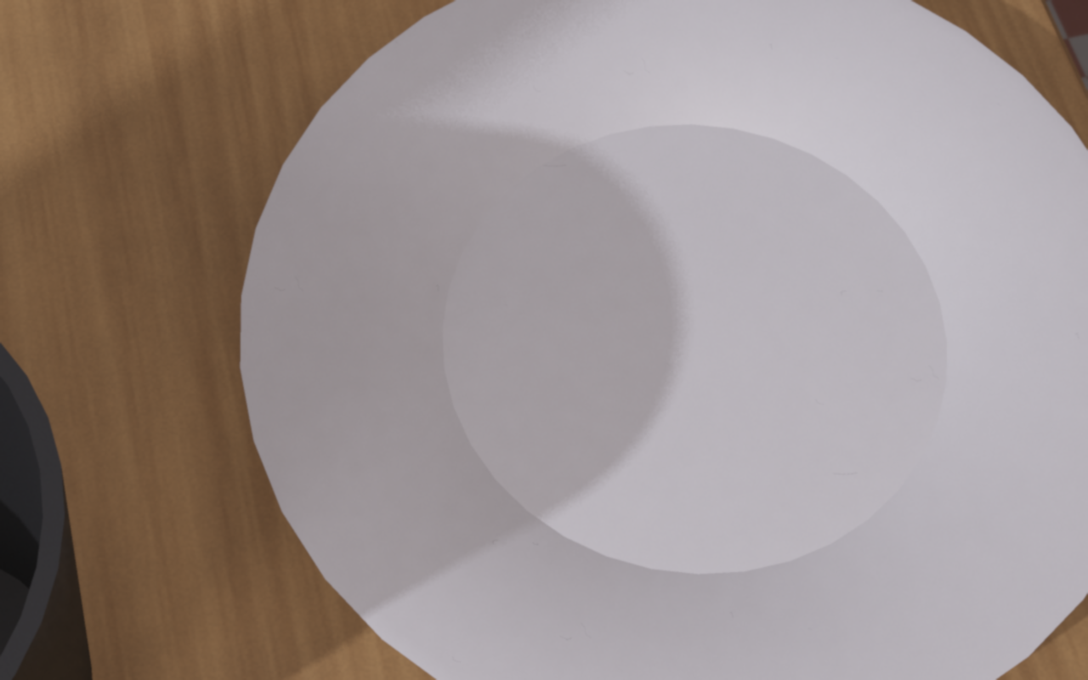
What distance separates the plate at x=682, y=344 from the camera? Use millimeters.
357 mm
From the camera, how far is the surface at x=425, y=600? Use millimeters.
323 mm
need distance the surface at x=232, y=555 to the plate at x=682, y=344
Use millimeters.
95 mm
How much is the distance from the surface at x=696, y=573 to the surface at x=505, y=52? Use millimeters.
117 mm
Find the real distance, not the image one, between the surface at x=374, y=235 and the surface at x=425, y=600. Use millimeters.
77 mm
